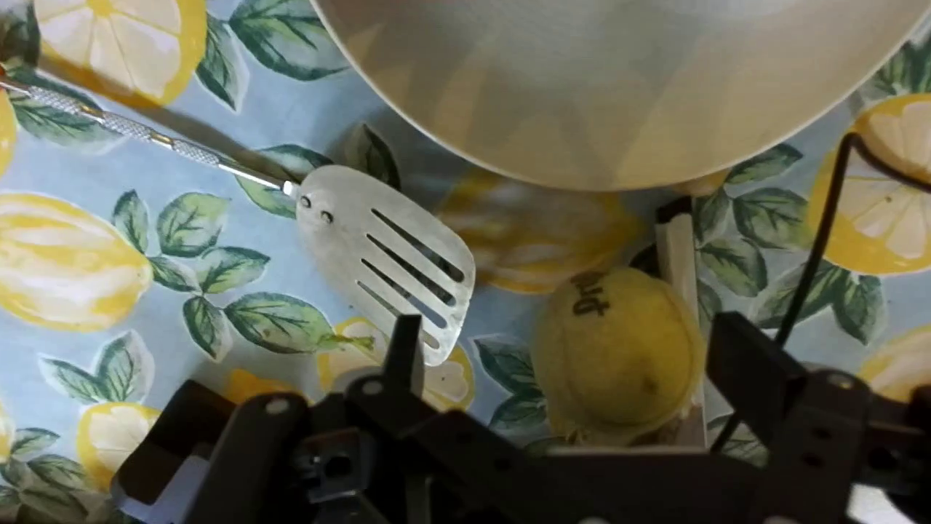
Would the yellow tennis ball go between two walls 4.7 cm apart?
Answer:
no
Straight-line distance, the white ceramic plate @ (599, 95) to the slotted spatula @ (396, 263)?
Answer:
approx 10.5 cm
